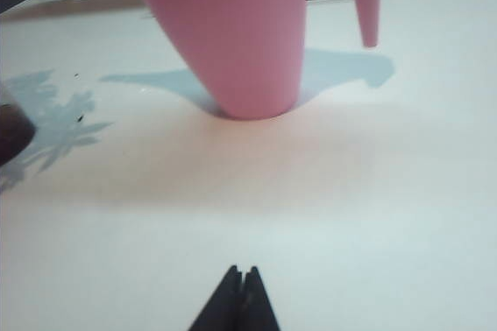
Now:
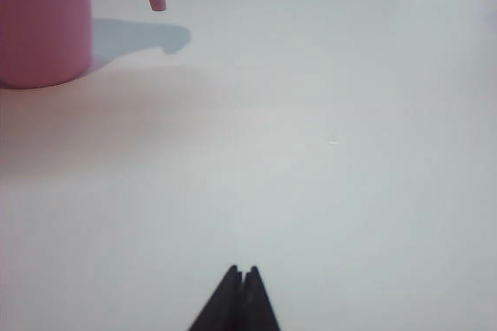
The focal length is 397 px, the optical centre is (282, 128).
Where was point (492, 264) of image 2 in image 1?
out of view
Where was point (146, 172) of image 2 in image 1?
[359, 230]
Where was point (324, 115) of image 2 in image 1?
out of view
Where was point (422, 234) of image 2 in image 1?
out of view
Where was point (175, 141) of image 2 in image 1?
[388, 195]
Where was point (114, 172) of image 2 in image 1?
[326, 223]
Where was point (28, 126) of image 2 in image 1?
[245, 160]
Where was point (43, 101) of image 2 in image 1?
[256, 134]
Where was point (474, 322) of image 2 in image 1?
out of view
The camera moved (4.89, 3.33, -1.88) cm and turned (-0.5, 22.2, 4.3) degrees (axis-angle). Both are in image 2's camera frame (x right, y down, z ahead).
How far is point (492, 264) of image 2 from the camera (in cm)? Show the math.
In image 1: out of view, so can't triangulate
Estimated depth ≈ 22.8 cm
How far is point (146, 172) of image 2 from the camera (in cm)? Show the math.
In image 1: (359, 230)
Lens distortion: small
Corrected for the turn = (359, 230) rotated by (0.5, -22.2, -4.3) degrees = (211, 226)
Disparity in x = 211 - 146 = 65 px
Pixels from centre = 211 - 282 = -71 px
Depth = (focal length × move right - pixels from centre × move ahead) / disparity = (397 × 4.89 - (-71) × (-1.88)) / 65 = (1941.33 - 133.48) / 65 = 1807.85 / 65 = 27.8 cm
